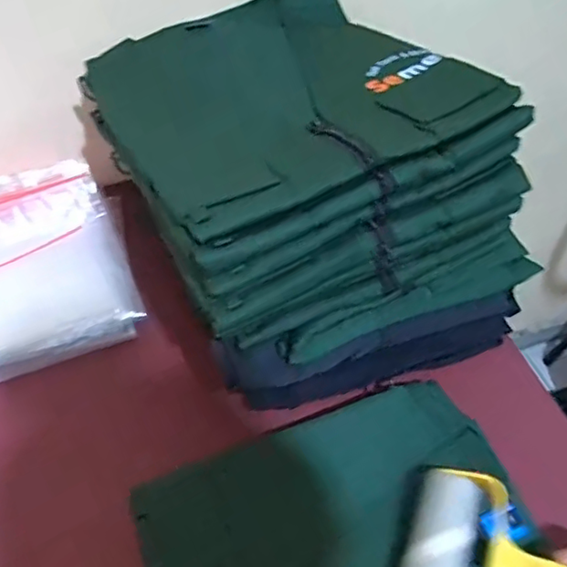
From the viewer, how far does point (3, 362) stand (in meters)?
0.545

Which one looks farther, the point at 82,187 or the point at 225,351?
the point at 82,187

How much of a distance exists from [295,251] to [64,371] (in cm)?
28.9

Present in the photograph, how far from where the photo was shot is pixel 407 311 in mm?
509

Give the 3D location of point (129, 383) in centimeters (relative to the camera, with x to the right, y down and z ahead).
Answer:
(-15.3, 9.8, 57.6)

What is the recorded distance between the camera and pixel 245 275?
39.4 cm

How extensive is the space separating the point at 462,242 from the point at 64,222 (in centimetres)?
42.2

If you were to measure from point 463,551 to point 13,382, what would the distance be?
41.2cm

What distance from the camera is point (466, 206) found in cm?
45.5

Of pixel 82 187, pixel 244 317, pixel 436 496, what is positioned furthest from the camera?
pixel 82 187

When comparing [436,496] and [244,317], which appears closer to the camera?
[244,317]

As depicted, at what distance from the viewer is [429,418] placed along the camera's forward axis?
524mm

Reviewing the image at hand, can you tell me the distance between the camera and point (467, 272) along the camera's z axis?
1.741ft

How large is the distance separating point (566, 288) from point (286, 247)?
125.6 cm

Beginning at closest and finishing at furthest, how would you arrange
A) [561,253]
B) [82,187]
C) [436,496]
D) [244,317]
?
[244,317] < [436,496] < [82,187] < [561,253]

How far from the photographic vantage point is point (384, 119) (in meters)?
0.468

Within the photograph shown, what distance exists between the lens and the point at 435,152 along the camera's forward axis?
1.449 ft

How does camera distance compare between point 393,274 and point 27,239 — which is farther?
point 27,239

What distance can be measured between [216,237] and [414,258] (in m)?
0.174

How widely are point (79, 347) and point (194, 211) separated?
24.2 cm

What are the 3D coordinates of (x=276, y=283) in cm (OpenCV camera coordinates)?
(-0.5, 0.0, 41.5)

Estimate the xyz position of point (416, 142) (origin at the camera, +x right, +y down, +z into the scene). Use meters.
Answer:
(0.099, -0.105, 0.441)

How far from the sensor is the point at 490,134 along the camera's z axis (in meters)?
0.453
